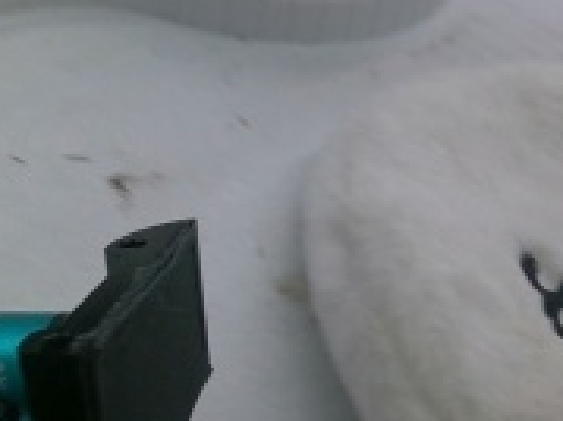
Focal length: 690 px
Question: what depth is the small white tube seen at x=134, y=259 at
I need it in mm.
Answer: I can't see the small white tube here.

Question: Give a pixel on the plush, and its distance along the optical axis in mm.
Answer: x=561, y=353, 156 mm

